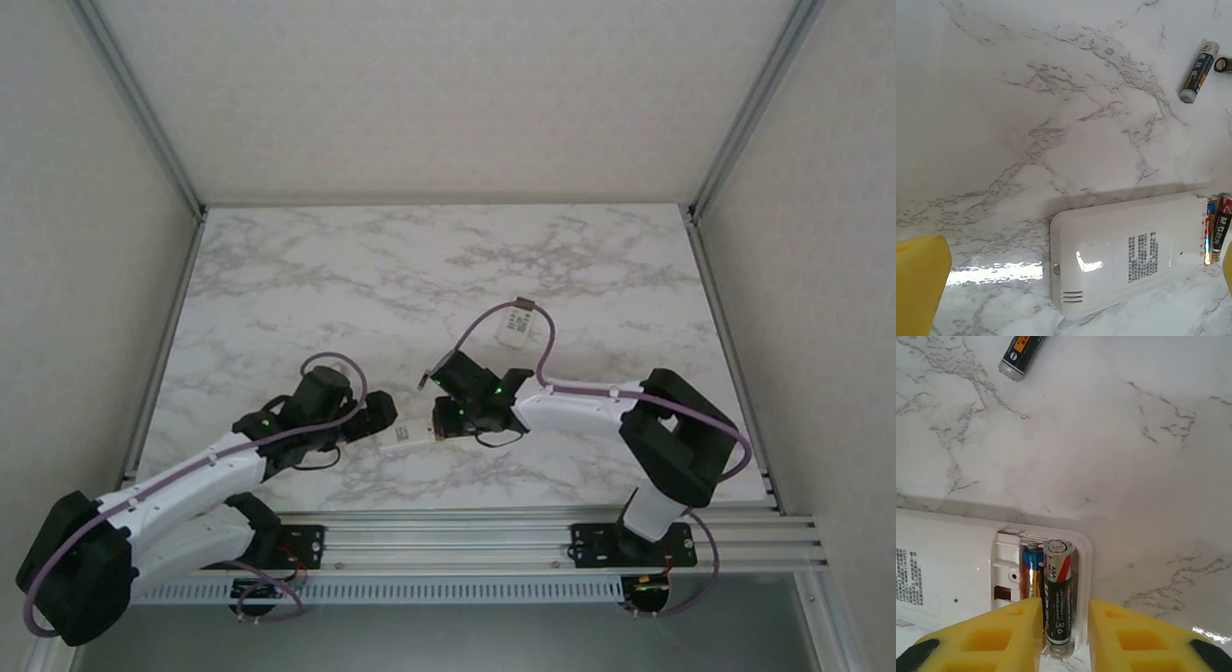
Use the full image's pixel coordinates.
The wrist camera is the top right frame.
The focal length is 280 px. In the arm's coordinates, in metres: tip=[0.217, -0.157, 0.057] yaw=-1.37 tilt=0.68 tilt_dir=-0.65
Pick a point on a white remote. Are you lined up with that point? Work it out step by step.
White remote: at (1128, 255)
Going straight down, the gripper lands at: (1038, 218)
Gap right in the picture ≈ 0.043 m
Gap up in the picture ≈ -0.021 m
Picture right, in the arm's axes = (cos(yaw), sin(yaw)) = (cos(-1.37), sin(-1.37)) = (0.199, -0.980)
Picture up, in the arm's axes = (-sin(yaw), cos(yaw)) = (0.980, 0.199)
Move = gap right * picture right + gap up * picture up = 0.043 * (0.199, -0.980) + (-0.021) * (0.980, 0.199) = (-0.012, -0.046) m
Target = tip + move = (0.217, -0.157) + (-0.012, -0.046) = (0.205, -0.203) m
Distance to move = sqrt((-0.012)^2 + (-0.046)^2) = 0.048 m
Lined up (within 0.02 m)? 0.048 >= 0.02, so no
